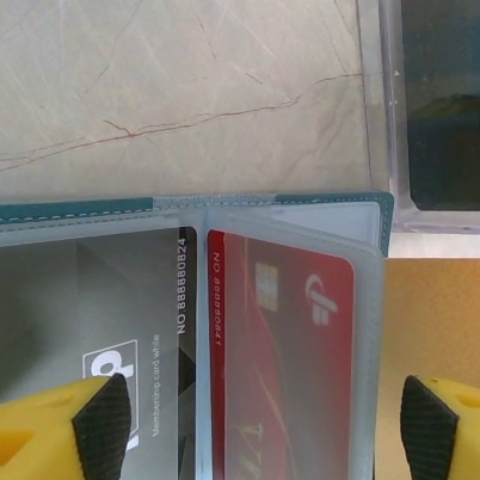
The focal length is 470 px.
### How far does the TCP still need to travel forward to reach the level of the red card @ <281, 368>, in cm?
1.6

